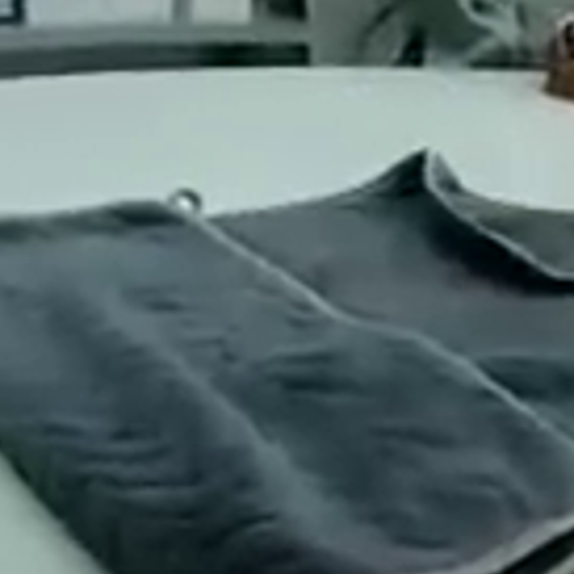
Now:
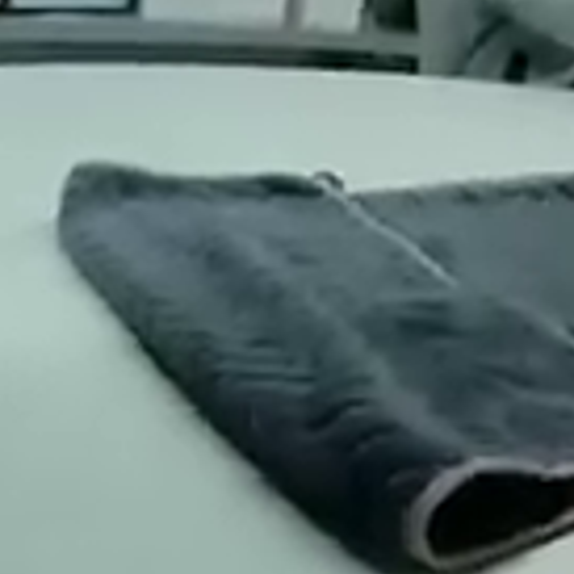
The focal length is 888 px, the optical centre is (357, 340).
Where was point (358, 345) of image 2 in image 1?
[240, 426]
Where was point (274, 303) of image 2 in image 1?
[137, 376]
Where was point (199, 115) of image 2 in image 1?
[75, 134]
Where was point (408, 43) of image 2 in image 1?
[299, 32]
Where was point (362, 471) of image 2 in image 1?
out of view
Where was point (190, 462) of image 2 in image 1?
out of view
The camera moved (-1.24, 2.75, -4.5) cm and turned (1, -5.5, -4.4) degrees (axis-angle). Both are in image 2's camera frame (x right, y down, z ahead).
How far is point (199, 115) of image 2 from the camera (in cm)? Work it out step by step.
In image 1: (75, 134)
Lens distortion: too large to triangulate
Estimated depth ~ 81.6 cm
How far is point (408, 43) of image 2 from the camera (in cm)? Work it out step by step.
In image 1: (299, 32)
Lens distortion: too large to triangulate
Estimated depth ~ 269.8 cm
